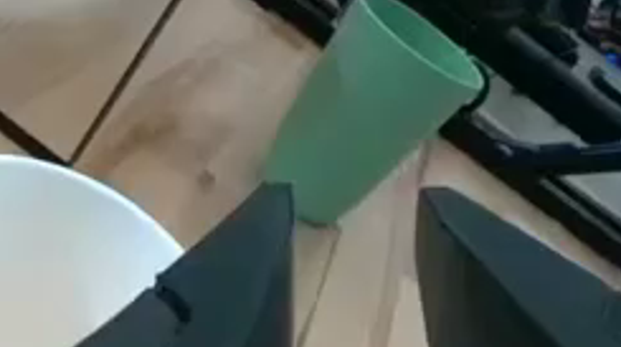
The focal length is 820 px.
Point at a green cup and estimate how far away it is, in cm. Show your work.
Position in the image: (391, 79)
Edge pixels: (315, 68), (405, 158)
Size in pixels = √((405 − 315)² + (158 − 68)²) = 127 px
Physical size ≈ 8.5 cm
Distance from the camera = focal length × physical size / size in pixels = 820 × 8.5 / 127 = 54.9 cm
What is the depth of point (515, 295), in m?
0.073
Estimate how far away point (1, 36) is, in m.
0.525
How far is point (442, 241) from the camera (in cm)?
9.2
